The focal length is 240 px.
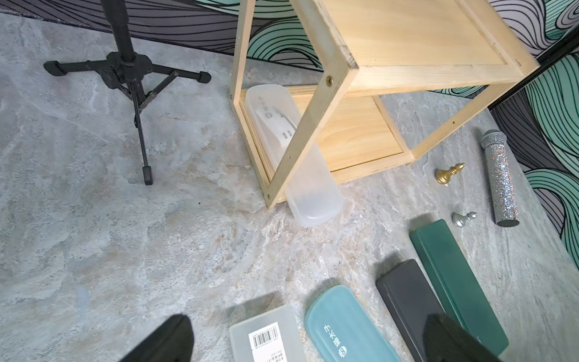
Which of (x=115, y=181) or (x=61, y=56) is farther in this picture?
(x=61, y=56)

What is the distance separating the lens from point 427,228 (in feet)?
1.275

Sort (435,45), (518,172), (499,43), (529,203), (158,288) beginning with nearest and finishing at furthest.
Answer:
(435,45)
(158,288)
(499,43)
(529,203)
(518,172)

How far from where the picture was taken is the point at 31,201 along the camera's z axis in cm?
27.4

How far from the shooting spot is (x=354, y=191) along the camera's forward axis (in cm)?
40.4

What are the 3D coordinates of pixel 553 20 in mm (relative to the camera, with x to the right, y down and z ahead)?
(605, -345, 522)

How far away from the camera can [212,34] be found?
43.9 centimetres

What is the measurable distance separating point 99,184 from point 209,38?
0.941ft

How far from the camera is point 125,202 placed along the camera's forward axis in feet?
0.980

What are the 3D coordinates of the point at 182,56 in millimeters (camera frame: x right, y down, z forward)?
(-169, -187, 413)

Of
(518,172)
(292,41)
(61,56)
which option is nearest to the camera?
(61,56)

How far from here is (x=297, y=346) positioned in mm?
272

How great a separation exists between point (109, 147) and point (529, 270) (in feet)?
2.466

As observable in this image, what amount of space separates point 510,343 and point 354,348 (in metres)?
0.310

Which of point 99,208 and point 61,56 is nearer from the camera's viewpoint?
point 99,208

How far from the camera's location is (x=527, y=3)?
1.581 ft

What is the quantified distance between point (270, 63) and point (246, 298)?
381mm

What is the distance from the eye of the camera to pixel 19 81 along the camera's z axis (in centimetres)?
32.2

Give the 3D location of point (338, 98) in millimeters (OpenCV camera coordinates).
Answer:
(35, -53, 168)

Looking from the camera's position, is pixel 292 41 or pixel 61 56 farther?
pixel 292 41

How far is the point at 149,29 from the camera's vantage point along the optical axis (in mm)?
418

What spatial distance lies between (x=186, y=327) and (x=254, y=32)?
0.463 meters

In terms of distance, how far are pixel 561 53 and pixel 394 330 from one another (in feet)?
2.542
